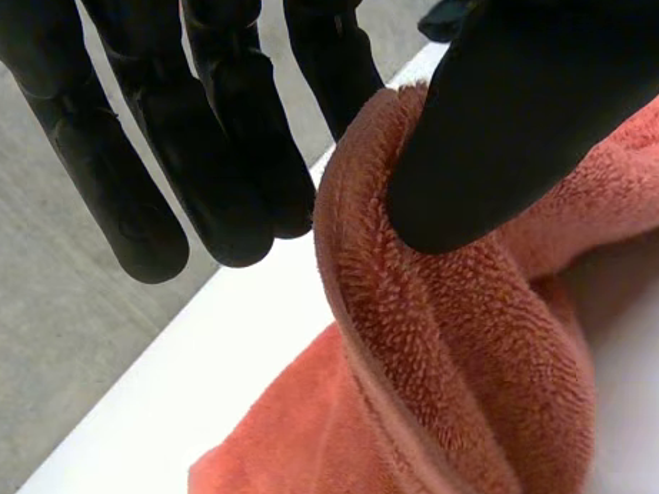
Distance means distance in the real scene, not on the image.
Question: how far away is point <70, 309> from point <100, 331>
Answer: 44 millimeters

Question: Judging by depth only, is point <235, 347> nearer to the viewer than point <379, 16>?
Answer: yep

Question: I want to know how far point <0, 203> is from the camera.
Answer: 597 millimeters

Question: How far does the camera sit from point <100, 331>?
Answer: 652 millimeters

